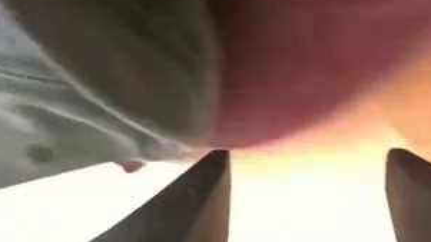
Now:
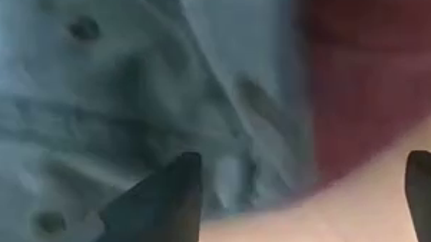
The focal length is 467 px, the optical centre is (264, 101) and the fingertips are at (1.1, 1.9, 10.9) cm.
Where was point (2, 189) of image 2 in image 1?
out of view
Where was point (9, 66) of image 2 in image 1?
out of view
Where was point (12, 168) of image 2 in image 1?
[2, 110]
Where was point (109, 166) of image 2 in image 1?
[79, 110]
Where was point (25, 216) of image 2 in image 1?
[19, 149]
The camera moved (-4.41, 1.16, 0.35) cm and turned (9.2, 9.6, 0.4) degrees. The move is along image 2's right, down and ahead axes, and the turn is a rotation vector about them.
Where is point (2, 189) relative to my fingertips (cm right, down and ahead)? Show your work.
Same point in image 1: out of view, so can't triangulate
Depth by eye ~ 14.4 cm
Right of the camera = (x - centre x) * depth / focal length = (2 - 264) * 14.4 / 467 = -8.1 cm
Down from the camera = (y - centre y) * depth / focal length = (189 - 101) * 14.4 / 467 = 2.7 cm
Offset = (right, down, depth) - fingertips = (-8.1, 2.7, 14.4) - (1.1, 1.9, 10.9) = (-9.2, 0.8, 3.5) cm
Would closing now pinch that exact spot? no
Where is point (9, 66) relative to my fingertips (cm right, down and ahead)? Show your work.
Same point in image 1: out of view, so can't triangulate
Depth by eye ~ 13.7 cm
Right of the camera = (x - centre x) * depth / focal length = (9 - 264) * 13.7 / 467 = -7.5 cm
Down from the camera = (y - centre y) * depth / focal length = (66 - 101) * 13.7 / 467 = -1.0 cm
Offset = (right, down, depth) - fingertips = (-7.5, -1.0, 13.7) - (1.1, 1.9, 10.9) = (-8.6, -2.9, 2.8) cm
Would closing now pinch that exact spot? no
